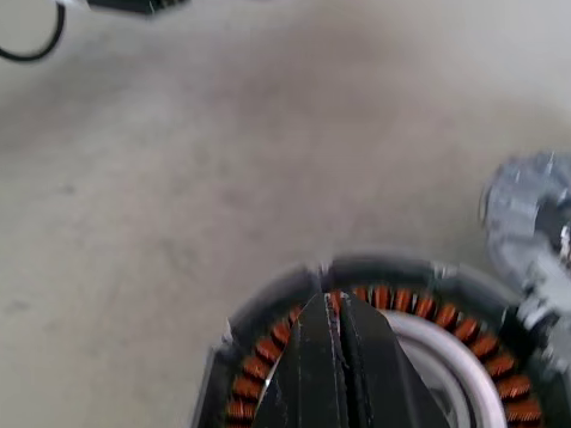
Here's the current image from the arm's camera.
The spot at (387, 385) is how far from the camera (centimetres)? Roughly is fine.
Answer: 7 cm
Of the two, the spot at (235, 170) and the spot at (386, 222), which one is farther back?
Answer: The spot at (235, 170)
I'm wondering how far the spot at (168, 405) is from the spot at (439, 116). Measure in centimetres. Roughly is fine.
Answer: 15 cm
State how much farther from the camera the spot at (169, 163) is than the spot at (168, 405). Measure in centimetres. Roughly is fine.
Answer: 7 cm
Work out how far the spot at (265, 156) is from the camera's viewpoint. Measure in centimetres. Roughly is fine.
Answer: 19 cm
I want to know how far the spot at (235, 170) is from the spot at (386, 222). Measure in centimetres. Roughly is fine.
Answer: 6 cm
Distance, the spot at (387, 385) to the spot at (265, 156) (centimetres)? Roughly is fine.
Answer: 14 cm
How far is the spot at (439, 116) from me, looking through this camera (centimetres)? Roughly is fine.
Answer: 20 cm
